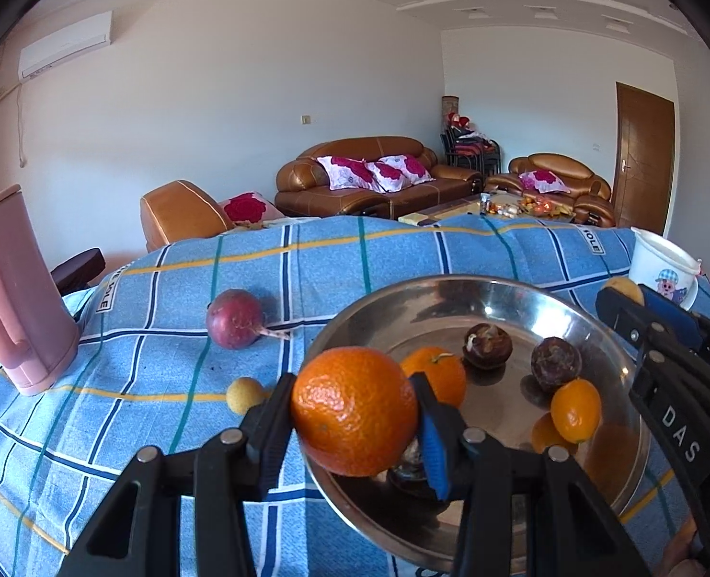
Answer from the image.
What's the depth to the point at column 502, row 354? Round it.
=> Approximately 19 centimetres.
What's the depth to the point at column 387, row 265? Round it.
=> Approximately 28 centimetres.
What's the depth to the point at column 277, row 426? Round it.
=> Approximately 8 centimetres.
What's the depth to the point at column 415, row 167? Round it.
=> Approximately 275 centimetres.
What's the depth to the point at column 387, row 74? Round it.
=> Approximately 285 centimetres.
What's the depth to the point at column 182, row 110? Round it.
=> Approximately 168 centimetres.
